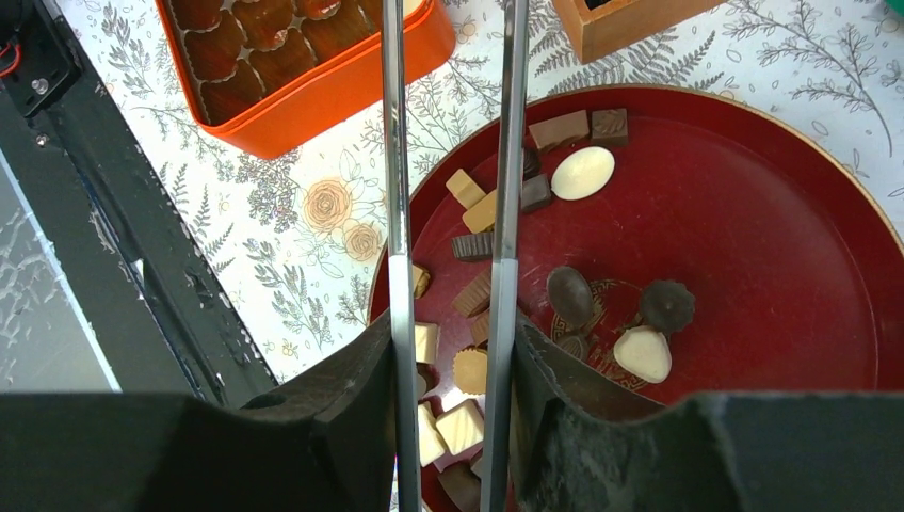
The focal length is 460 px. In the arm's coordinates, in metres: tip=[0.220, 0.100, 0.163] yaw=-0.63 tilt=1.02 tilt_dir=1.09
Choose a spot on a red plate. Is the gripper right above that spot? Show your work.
Red plate: at (729, 212)
Going straight down, the gripper lands at: (514, 319)
Error right in the picture ~ 0.130 m
Error up in the picture ~ 0.061 m
Picture right, in the arm's axes = (cos(yaw), sin(yaw)) = (cos(-0.63), sin(-0.63)) = (0.808, -0.589)
Picture up, in the arm's axes = (-sin(yaw), cos(yaw)) = (0.589, 0.808)
Move = error right * picture right + error up * picture up = 0.130 * (0.808, -0.589) + 0.061 * (0.589, 0.808) = (0.141, -0.027) m
New position = tip + move = (0.220, 0.100) + (0.141, -0.027) = (0.361, 0.073) m
Distance to move = sqrt(0.141**2 + (-0.027)**2) = 0.144 m
Lined up (within 0.02 m)? 0.144 >= 0.02, so no
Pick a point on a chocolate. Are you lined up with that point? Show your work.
Chocolate: at (557, 132)
Going straight down, the gripper lands at: (514, 319)
Error right in the picture ~ 0.031 m
Error up in the picture ~ 0.114 m
Picture right, in the arm's axes = (cos(yaw), sin(yaw)) = (cos(-0.63), sin(-0.63)) = (0.808, -0.589)
Picture up, in the arm's axes = (-sin(yaw), cos(yaw)) = (0.589, 0.808)
Move = error right * picture right + error up * picture up = 0.031 * (0.808, -0.589) + 0.114 * (0.589, 0.808) = (0.092, 0.074) m
New position = tip + move = (0.220, 0.100) + (0.092, 0.074) = (0.312, 0.174) m
Distance to move = sqrt(0.092**2 + 0.074**2) = 0.118 m
Lined up (within 0.02 m)? 0.118 >= 0.02, so no
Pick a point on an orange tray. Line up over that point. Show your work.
Orange tray: at (296, 109)
Going straight down, the gripper lands at: (514, 319)
Error right in the picture ~ -0.141 m
Error up in the picture ~ 0.144 m
Picture right, in the arm's axes = (cos(yaw), sin(yaw)) = (cos(-0.63), sin(-0.63)) = (0.808, -0.589)
Picture up, in the arm's axes = (-sin(yaw), cos(yaw)) = (0.589, 0.808)
Move = error right * picture right + error up * picture up = -0.141 * (0.808, -0.589) + 0.144 * (0.589, 0.808) = (-0.029, 0.199) m
New position = tip + move = (0.220, 0.100) + (-0.029, 0.199) = (0.191, 0.299) m
Distance to move = sqrt((-0.029)**2 + 0.199**2) = 0.201 m
Already lined up (within 0.02 m)? 0.201 >= 0.02, so no
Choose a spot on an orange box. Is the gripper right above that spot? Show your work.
Orange box: at (334, 90)
Going straight down, the gripper lands at: (514, 319)
Error right in the picture ~ -0.113 m
Error up in the picture ~ 0.154 m
Picture right, in the arm's axes = (cos(yaw), sin(yaw)) = (cos(-0.63), sin(-0.63)) = (0.808, -0.589)
Picture up, in the arm's axes = (-sin(yaw), cos(yaw)) = (0.589, 0.808)
Move = error right * picture right + error up * picture up = -0.113 * (0.808, -0.589) + 0.154 * (0.589, 0.808) = (-0.001, 0.191) m
New position = tip + move = (0.220, 0.100) + (-0.001, 0.191) = (0.219, 0.291) m
Distance to move = sqrt((-0.001)**2 + 0.191**2) = 0.191 m
Lined up (within 0.02 m)? 0.191 >= 0.02, so no
